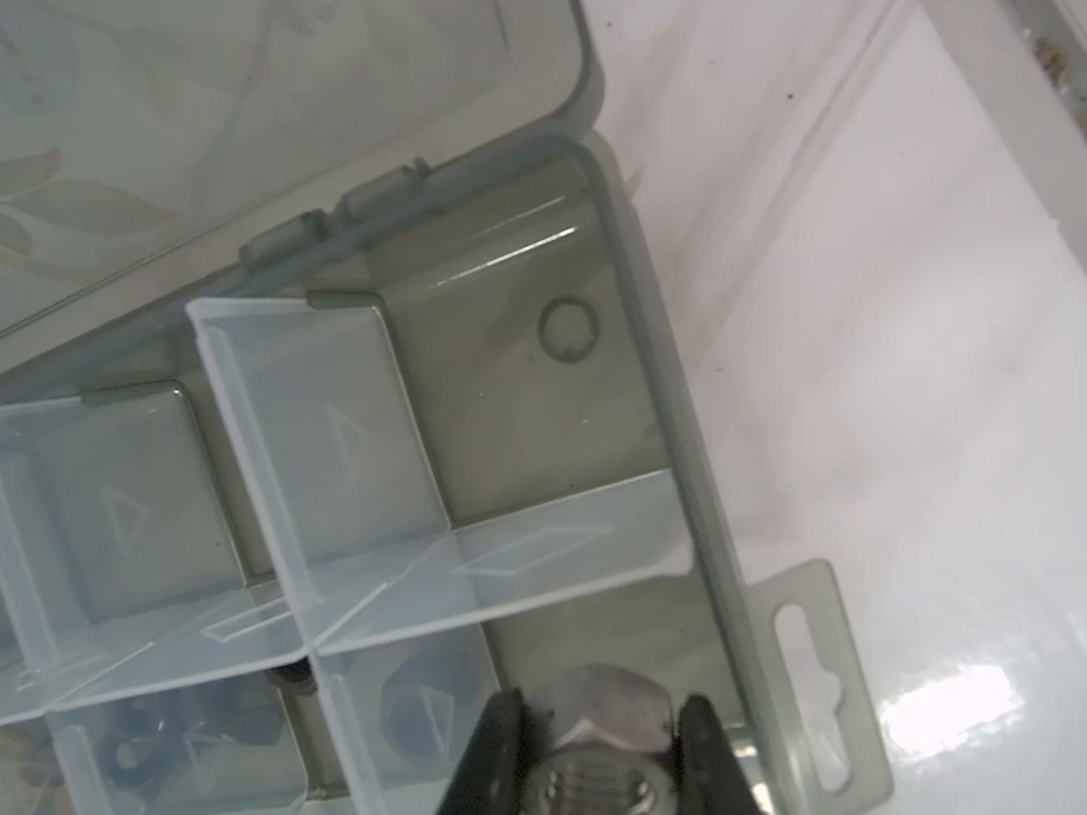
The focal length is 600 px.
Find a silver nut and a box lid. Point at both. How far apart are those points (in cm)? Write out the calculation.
Silver nut: pixel (600, 783), depth ~ 8.4 cm
Box lid: pixel (75, 79), depth ~ 18.3 cm
Offset across the image ~ 21.2 cm
Depth offset = 18.3 - 8.4 = 9.9 cm
Straight-line distance = sqrt(offset across the image**2 + depth offset**2) = sqrt(21.2**2 + 9.9**2) = 23.4 cm
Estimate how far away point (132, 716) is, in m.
0.146
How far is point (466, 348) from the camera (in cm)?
15.6
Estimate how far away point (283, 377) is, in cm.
12.3
